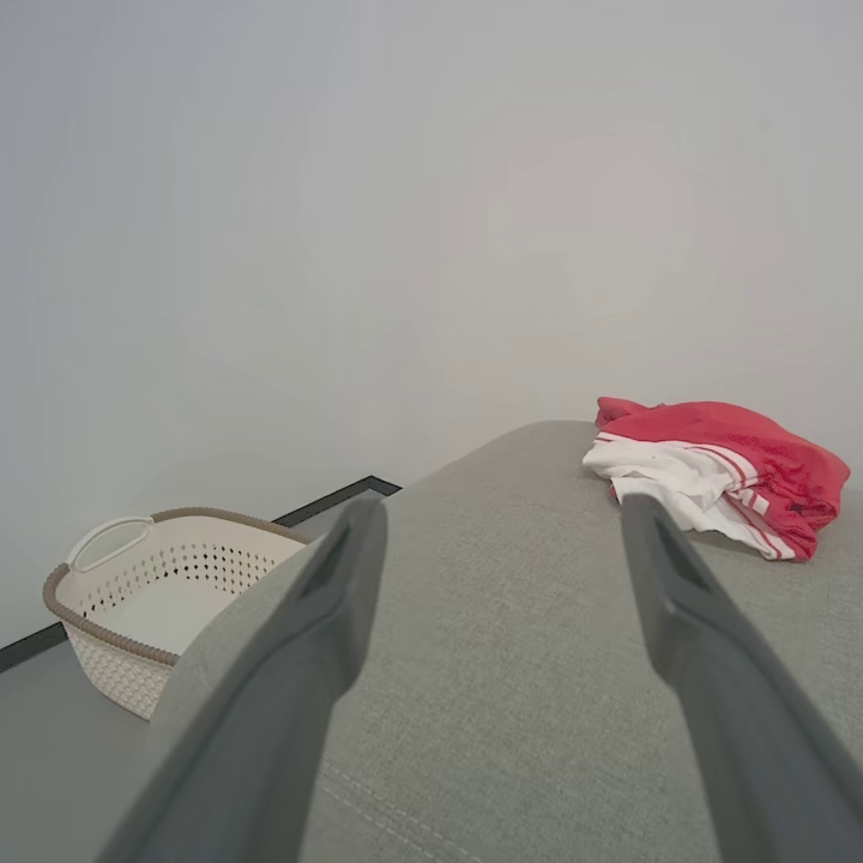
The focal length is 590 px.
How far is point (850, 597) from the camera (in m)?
0.343
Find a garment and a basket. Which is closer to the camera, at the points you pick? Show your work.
Garment: pixel (723, 471), depth ≈ 42.3 cm
Basket: pixel (161, 599), depth ≈ 74.9 cm
Comparison: 42.3 < 74.9
Closer to the camera: garment
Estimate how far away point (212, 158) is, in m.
0.701
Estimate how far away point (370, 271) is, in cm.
94.9
